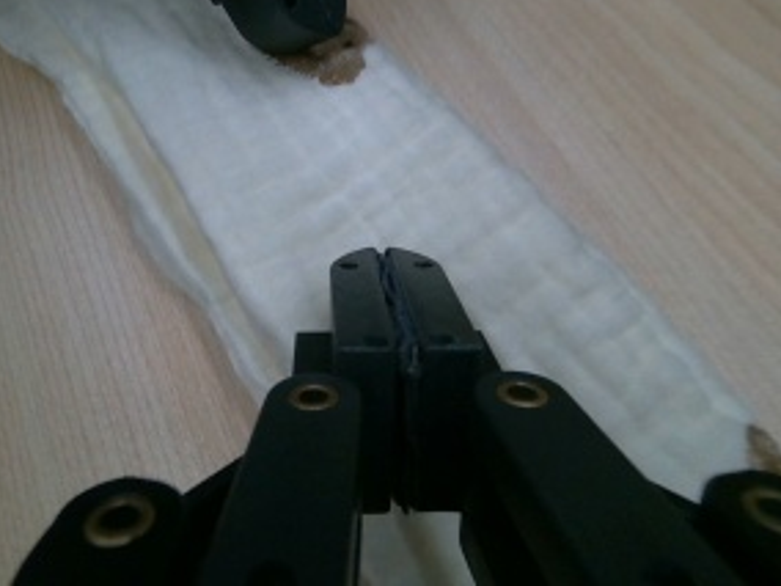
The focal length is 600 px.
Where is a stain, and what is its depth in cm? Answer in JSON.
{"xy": [331, 61], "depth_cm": 15.9}
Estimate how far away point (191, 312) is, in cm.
13.4
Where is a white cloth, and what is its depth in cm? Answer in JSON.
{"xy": [287, 171], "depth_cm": 13.8}
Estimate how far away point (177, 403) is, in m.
0.126
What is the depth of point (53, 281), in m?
0.141
